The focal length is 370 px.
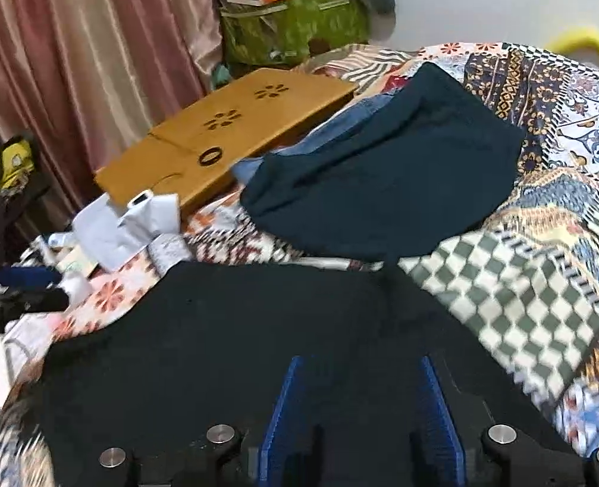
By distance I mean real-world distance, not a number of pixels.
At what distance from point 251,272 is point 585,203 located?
32.5cm

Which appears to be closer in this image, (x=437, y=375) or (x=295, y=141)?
(x=437, y=375)

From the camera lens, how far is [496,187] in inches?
15.70

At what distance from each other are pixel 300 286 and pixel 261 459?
0.192 m

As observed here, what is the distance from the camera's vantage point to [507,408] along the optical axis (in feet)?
0.524

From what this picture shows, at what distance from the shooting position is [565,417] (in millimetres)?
174

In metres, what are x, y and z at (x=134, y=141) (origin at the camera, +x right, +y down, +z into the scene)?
(-0.752, -0.463, 1.503)

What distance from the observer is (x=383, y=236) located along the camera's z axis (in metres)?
0.345

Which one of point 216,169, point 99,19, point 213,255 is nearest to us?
point 213,255

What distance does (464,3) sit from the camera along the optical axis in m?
1.139

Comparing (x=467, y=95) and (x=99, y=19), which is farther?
(x=99, y=19)

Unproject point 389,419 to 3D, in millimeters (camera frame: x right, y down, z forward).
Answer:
(44, 90, 168)

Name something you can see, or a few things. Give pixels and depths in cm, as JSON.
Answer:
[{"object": "green box", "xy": [297, 24], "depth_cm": 129.1}]

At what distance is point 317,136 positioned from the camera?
0.479 meters

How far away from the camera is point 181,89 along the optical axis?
155.7 centimetres

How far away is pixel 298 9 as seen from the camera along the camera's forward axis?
4.106 ft

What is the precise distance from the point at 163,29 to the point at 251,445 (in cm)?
179.9

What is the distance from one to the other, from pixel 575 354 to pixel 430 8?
1.563m
